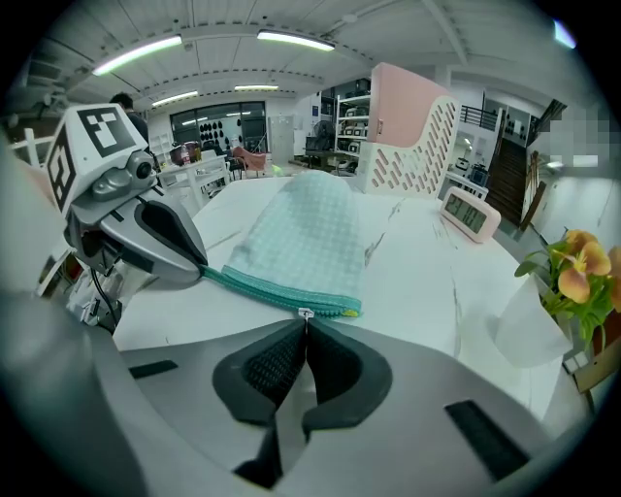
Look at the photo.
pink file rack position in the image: x=411, y=125
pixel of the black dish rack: not in view
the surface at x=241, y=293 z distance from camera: 13.0cm
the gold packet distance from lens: gold packet not found
